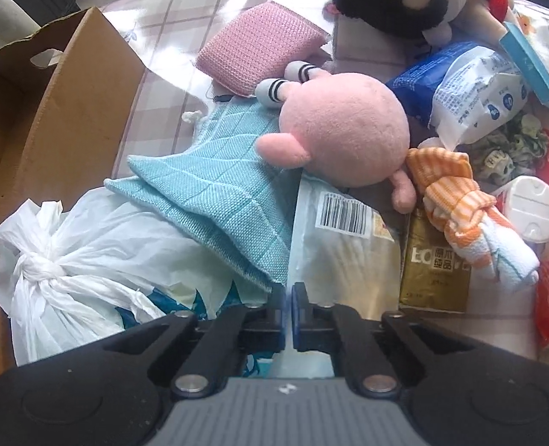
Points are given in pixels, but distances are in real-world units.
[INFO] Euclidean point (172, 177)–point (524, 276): 0.22m
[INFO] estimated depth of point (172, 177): 0.19m
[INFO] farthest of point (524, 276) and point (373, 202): point (373, 202)
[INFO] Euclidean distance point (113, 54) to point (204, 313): 0.29m
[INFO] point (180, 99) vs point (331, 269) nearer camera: point (331, 269)
